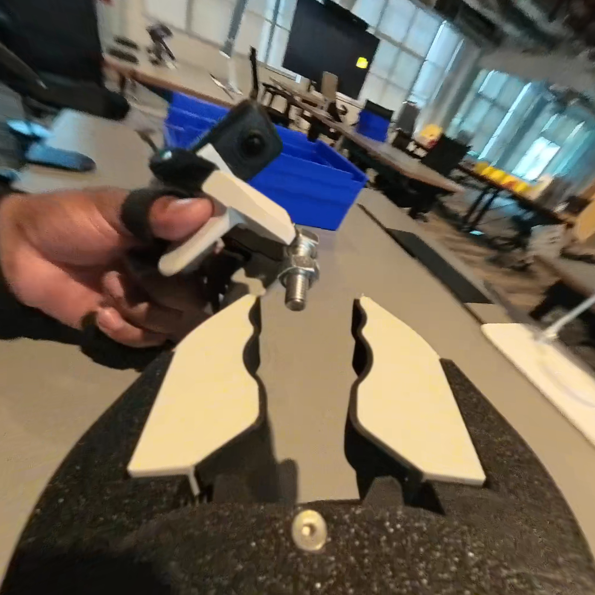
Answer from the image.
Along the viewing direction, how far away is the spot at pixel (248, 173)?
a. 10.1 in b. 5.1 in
a.

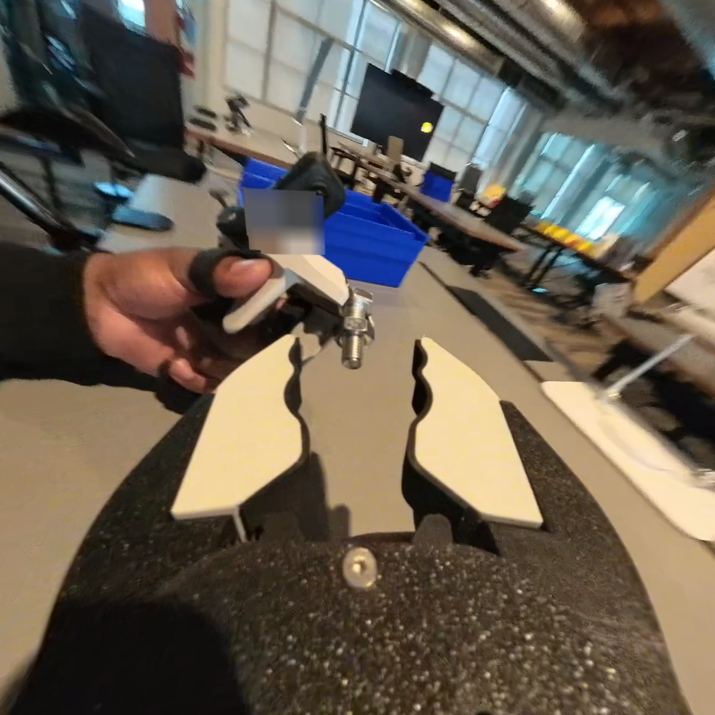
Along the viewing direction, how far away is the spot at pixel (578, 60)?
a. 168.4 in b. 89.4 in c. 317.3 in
a.

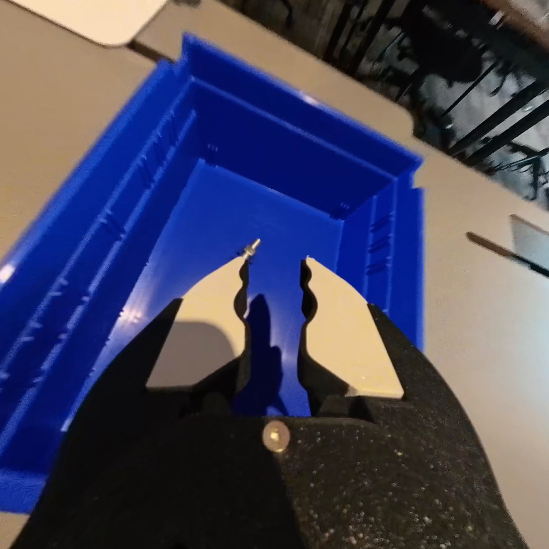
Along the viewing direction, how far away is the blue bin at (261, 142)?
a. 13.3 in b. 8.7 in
b.

